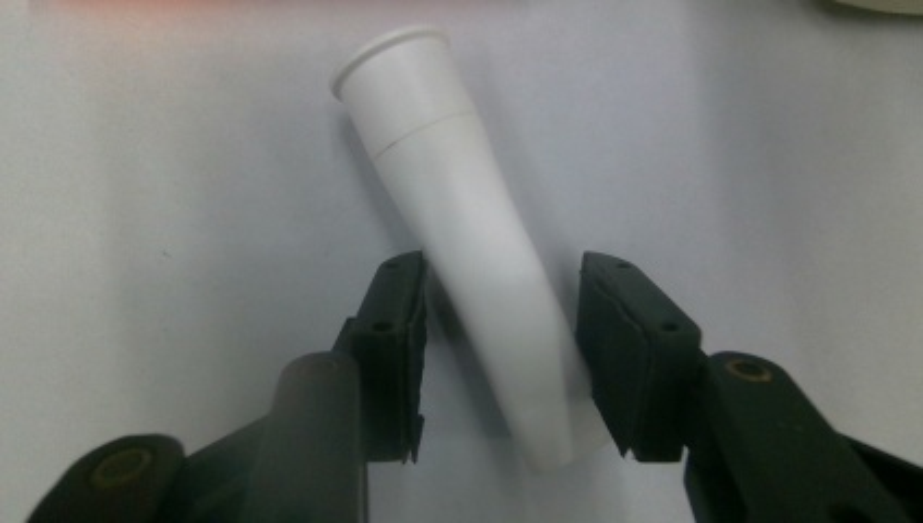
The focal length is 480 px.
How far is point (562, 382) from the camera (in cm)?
8.5
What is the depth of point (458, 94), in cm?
9.0
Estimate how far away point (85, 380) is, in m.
0.10
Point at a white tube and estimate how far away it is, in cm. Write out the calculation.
Pixel: (399, 90)
Opposite edges: (376, 39), (589, 447)
Apparent span = √((589 - 376)² + (447 - 39)²) = 460 px
Real span ≈ 8.2 cm
Depth = focal length · real span / apparent span = 480 · 8.2 / 460 = 8.6 cm
